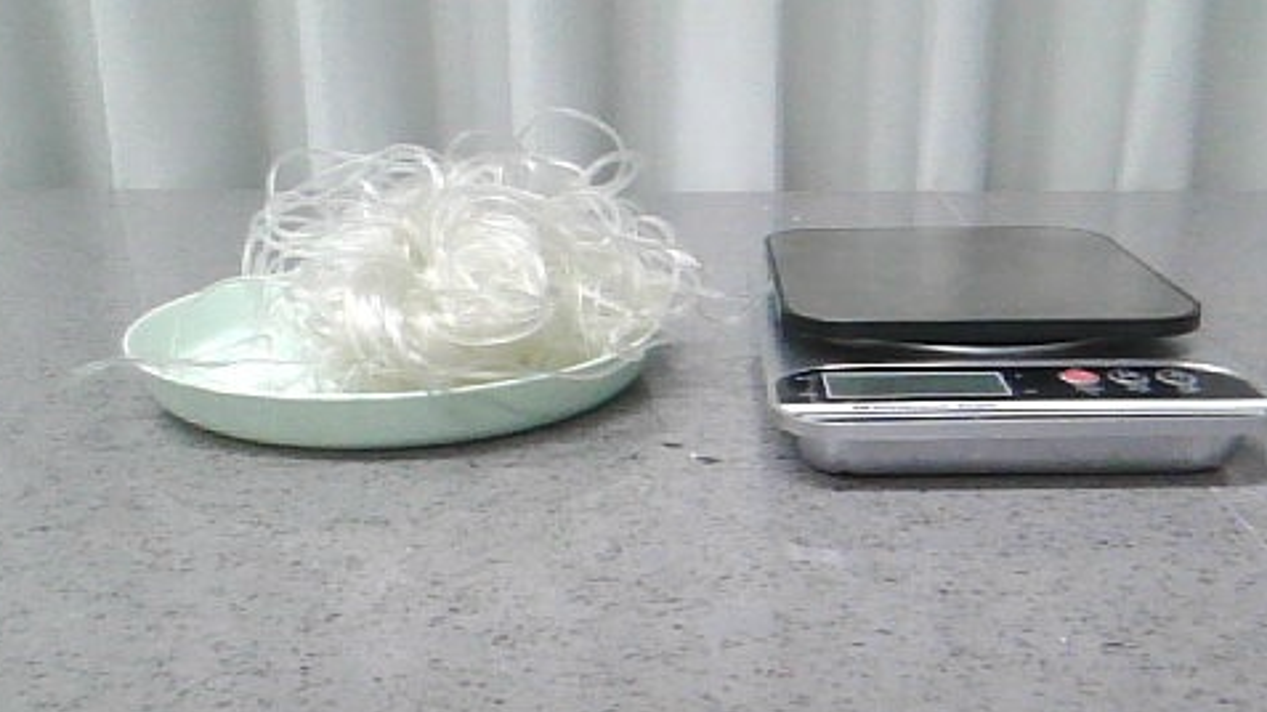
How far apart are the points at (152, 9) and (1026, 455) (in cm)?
70.1
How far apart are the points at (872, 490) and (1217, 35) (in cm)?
67.8
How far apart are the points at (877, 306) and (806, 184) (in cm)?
10.4
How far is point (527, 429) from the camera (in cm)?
40.8
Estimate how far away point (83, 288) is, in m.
0.940
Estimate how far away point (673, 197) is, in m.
0.872
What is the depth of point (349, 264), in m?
0.410
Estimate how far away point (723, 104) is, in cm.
82.8
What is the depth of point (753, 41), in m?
0.809
